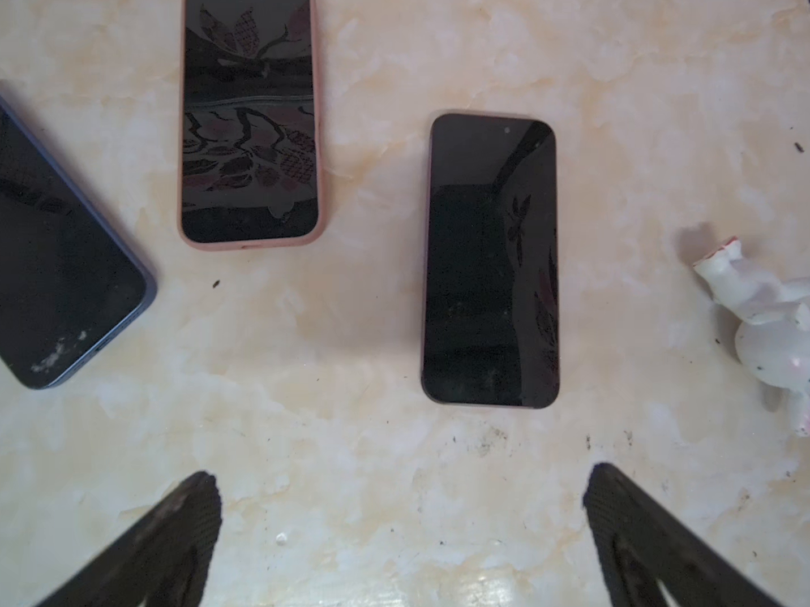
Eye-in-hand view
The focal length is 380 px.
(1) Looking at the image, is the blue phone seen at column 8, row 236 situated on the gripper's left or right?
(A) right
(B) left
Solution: (B) left
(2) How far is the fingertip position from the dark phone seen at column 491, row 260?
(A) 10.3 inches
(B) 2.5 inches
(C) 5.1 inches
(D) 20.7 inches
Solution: (C) 5.1 inches
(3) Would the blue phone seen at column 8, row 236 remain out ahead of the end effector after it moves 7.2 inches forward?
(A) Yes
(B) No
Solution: (B) No
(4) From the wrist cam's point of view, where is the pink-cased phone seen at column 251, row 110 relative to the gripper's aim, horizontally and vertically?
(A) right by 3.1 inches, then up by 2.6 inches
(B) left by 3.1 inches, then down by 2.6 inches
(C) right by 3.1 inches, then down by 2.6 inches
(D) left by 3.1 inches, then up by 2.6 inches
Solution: (D) left by 3.1 inches, then up by 2.6 inches
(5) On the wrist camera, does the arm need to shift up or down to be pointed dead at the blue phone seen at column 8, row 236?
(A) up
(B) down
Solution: (A) up
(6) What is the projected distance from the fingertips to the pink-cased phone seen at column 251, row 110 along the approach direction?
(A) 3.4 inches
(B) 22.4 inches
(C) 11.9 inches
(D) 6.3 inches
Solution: (D) 6.3 inches
